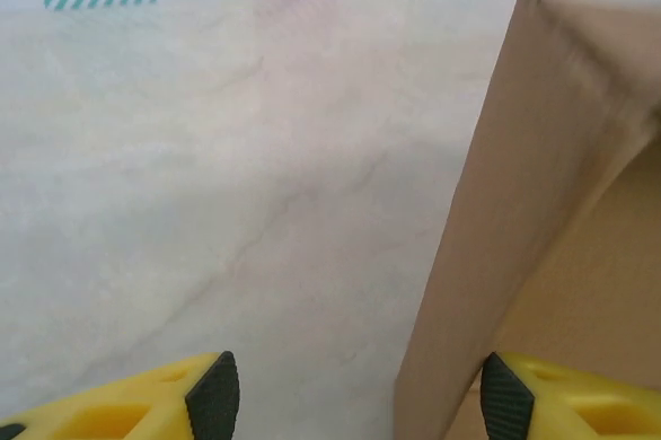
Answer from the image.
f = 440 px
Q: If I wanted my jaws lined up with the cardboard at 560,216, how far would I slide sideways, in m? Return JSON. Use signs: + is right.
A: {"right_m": 0.030}
